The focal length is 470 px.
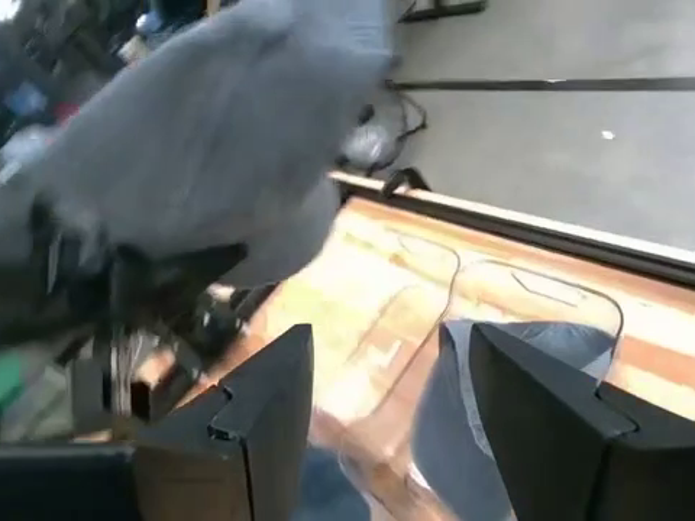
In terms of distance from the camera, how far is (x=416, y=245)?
725 millimetres

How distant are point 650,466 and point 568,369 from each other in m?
0.029

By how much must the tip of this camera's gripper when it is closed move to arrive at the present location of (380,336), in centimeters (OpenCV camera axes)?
(3.3, 8.6, 54.3)

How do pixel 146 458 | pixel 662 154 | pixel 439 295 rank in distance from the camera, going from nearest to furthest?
pixel 146 458, pixel 439 295, pixel 662 154

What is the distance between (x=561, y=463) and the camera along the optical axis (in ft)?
0.223

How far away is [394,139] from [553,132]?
746 millimetres

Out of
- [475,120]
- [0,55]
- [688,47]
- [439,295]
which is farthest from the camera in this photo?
[475,120]

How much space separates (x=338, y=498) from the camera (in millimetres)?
450

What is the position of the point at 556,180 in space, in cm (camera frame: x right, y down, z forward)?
(81.5, -31.3, 181.9)

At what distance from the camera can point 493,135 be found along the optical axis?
7.232ft

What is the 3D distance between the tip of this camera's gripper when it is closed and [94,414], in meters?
0.205

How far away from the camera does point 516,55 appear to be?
2.523 meters

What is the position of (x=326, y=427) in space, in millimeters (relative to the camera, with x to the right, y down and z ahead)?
(-27, 217, 609)

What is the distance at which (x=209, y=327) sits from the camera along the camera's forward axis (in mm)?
806

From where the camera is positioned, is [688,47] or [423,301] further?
[688,47]

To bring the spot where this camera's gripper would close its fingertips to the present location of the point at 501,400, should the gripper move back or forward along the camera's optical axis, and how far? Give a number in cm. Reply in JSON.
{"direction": "back", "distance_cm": 2.2}

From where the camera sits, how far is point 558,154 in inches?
74.71

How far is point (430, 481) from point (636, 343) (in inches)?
9.81

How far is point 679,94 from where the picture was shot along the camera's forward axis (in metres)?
1.755

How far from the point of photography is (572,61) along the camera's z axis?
222.4 cm

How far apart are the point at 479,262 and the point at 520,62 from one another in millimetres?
2226

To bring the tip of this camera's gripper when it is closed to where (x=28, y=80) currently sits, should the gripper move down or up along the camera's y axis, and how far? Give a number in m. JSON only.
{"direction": "up", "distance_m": 0.463}

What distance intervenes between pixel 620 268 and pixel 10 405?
3.835 metres

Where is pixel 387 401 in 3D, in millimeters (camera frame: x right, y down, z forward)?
(49, 175, 582)

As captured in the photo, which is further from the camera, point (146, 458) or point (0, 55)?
point (0, 55)

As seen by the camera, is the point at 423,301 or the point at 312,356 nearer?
the point at 312,356

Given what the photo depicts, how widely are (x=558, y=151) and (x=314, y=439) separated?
5.656 feet
